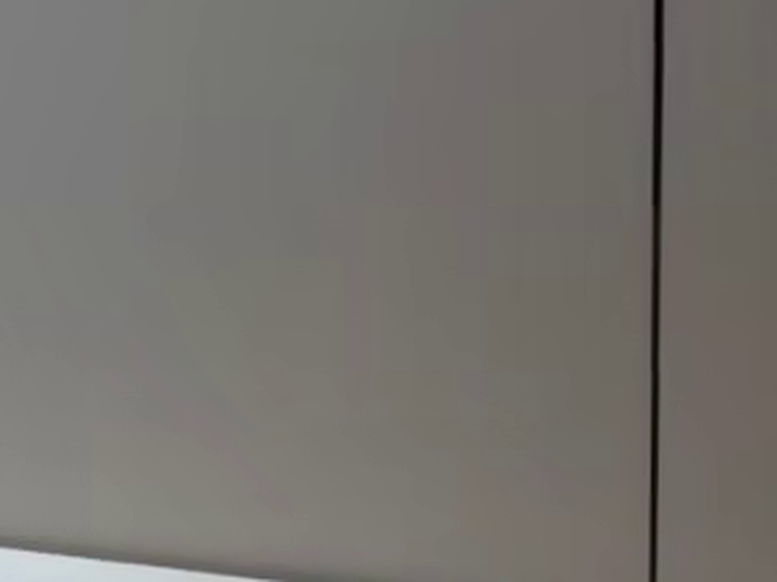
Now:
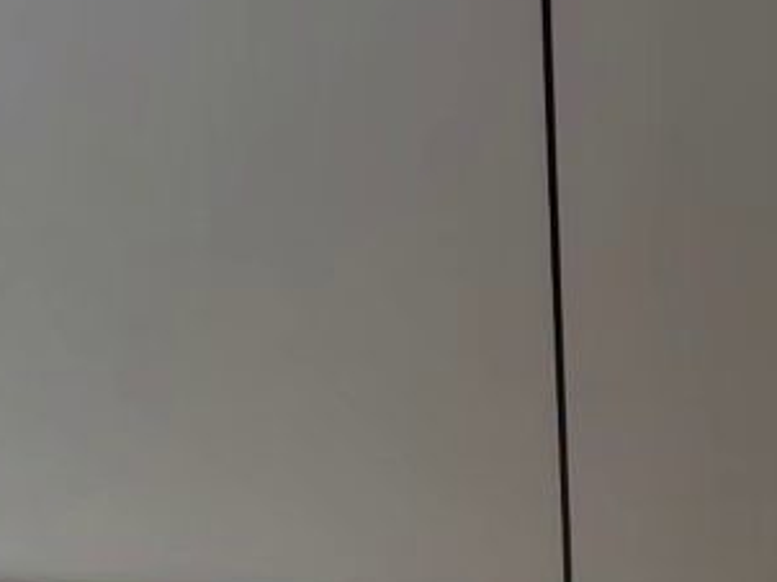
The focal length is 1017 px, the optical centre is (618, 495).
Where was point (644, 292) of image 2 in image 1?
[744, 282]
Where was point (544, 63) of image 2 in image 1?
[652, 41]
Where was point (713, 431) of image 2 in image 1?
out of view
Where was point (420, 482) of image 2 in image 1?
[505, 468]
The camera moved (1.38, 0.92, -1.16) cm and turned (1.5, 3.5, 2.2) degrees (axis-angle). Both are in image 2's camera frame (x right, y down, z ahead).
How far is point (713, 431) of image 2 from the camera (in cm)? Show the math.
In image 1: out of view, so can't triangulate
Depth ≈ 50.4 cm
